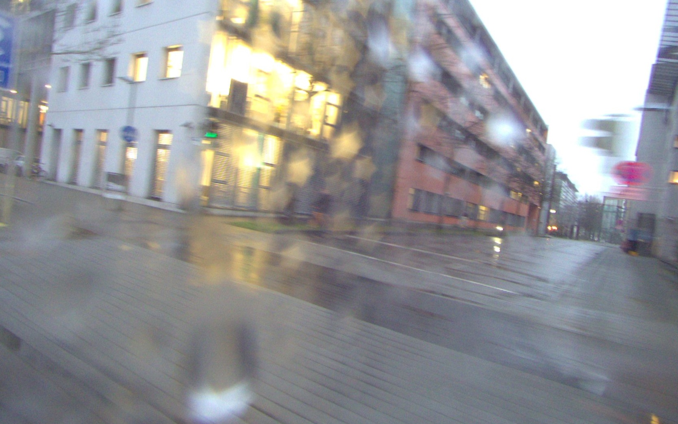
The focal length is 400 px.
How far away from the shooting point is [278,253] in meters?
9.62

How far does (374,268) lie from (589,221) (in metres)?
5.85

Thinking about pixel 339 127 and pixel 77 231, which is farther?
pixel 339 127

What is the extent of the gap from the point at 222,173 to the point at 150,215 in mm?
3987

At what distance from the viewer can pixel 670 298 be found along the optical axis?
1032 cm

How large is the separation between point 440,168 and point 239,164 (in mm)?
23936

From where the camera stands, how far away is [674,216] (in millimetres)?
33474

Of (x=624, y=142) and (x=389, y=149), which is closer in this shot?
(x=624, y=142)

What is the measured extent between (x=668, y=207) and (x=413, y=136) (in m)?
22.9

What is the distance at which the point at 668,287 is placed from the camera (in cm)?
1313

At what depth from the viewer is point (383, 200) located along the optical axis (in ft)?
96.8

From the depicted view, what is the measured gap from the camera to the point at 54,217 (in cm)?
1055

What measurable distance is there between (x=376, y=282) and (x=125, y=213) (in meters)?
10.4

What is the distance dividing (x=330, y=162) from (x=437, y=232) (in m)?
8.30

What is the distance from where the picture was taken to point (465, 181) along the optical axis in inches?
1685

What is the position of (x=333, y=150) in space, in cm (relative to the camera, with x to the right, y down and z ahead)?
(-29, -346, 2351)

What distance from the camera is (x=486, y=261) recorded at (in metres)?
14.2

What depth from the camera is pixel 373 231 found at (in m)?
18.8

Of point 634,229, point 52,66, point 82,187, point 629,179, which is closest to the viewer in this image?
point 629,179

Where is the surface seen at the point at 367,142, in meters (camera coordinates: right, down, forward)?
(1.91, -4.42, 26.67)

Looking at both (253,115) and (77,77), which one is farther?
(77,77)

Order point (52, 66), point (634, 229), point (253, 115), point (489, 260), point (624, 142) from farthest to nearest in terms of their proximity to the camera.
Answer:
point (634, 229)
point (52, 66)
point (253, 115)
point (489, 260)
point (624, 142)

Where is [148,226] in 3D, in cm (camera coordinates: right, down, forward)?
(-536, 40, 1137)
